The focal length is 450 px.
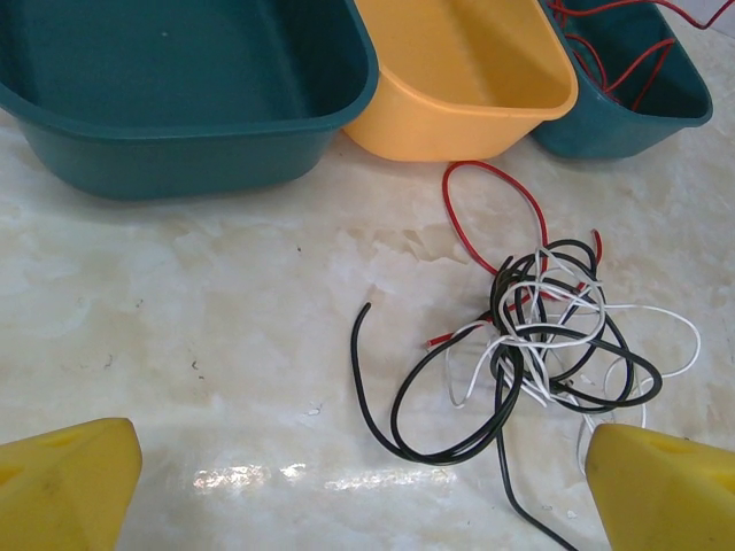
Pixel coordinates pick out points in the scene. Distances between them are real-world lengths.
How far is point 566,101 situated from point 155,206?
0.811ft

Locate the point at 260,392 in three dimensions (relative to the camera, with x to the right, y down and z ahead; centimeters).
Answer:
(-4.5, 5.1, 20.4)

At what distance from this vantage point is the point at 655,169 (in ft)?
1.374

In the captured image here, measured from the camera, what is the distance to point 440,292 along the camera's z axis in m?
0.266

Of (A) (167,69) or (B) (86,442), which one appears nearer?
(B) (86,442)

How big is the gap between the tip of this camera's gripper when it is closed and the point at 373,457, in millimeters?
129

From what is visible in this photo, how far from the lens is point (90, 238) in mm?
202

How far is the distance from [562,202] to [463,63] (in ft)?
0.441

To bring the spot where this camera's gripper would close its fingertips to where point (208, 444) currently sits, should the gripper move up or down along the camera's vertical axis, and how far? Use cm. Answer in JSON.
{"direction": "down", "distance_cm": 3.5}

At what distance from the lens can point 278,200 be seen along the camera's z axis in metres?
0.248

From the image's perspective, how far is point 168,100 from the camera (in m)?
0.241

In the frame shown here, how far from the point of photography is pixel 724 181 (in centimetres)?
46.2

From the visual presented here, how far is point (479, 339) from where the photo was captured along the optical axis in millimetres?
263

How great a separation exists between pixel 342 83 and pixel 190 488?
202 millimetres

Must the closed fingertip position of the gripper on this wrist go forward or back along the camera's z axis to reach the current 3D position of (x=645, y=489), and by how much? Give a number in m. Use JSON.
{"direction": "back", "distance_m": 0.017}

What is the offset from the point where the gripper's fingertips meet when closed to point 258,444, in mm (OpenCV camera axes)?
(-45, 38, 102)

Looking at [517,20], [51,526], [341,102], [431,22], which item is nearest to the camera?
[51,526]

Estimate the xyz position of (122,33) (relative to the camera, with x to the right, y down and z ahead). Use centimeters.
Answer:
(-13.1, -13.6, 24.6)

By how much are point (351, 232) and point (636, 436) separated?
0.193m

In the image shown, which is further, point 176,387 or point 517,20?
point 517,20

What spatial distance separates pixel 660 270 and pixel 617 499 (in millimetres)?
339

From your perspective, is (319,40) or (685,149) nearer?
(319,40)

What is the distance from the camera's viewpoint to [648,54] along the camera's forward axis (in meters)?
0.398

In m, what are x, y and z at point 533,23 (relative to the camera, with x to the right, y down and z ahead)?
(0.122, -0.179, 0.313)

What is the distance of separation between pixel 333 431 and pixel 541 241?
0.661ft

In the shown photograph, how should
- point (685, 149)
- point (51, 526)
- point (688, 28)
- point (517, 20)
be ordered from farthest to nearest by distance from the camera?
point (688, 28)
point (685, 149)
point (517, 20)
point (51, 526)

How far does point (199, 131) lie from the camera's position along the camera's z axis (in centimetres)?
16.5
